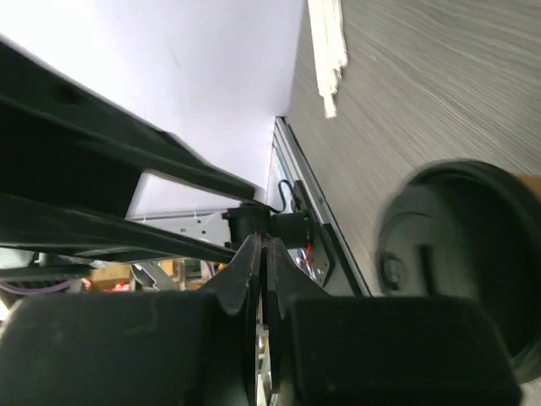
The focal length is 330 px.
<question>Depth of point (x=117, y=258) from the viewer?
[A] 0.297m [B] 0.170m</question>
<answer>[B] 0.170m</answer>
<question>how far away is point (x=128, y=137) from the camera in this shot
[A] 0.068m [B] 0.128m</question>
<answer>[B] 0.128m</answer>
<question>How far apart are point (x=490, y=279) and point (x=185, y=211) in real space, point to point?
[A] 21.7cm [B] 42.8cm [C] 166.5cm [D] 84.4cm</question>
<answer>[D] 84.4cm</answer>
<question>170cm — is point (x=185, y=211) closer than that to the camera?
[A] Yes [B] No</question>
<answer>[A] Yes</answer>
